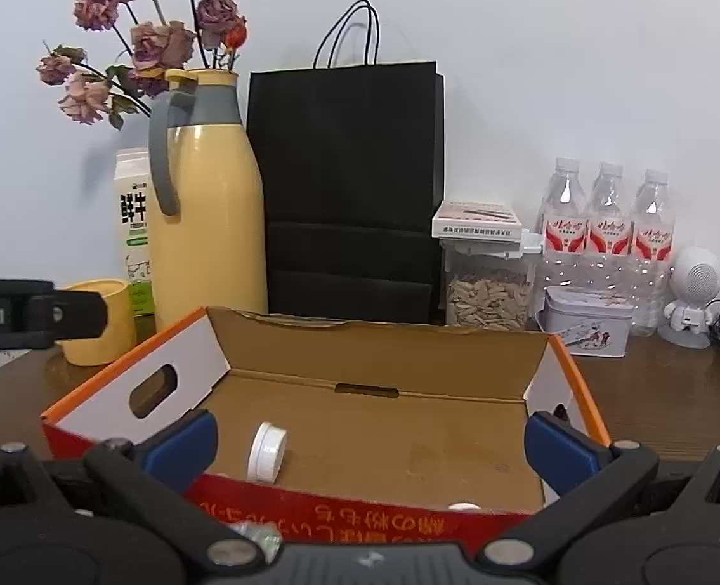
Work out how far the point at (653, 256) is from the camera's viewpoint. The depth is 52.2 cm.
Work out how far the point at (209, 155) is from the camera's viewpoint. The depth is 45.9 cm.
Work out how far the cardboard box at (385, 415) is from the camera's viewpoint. The depth is 38.9 cm.
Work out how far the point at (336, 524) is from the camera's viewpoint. The depth is 19.9 cm.
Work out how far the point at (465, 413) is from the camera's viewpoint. The depth is 38.8 cm.
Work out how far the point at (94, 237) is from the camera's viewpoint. The depth is 83.2 cm.
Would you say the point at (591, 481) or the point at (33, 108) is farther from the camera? The point at (33, 108).
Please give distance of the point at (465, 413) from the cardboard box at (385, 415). 6.9 cm
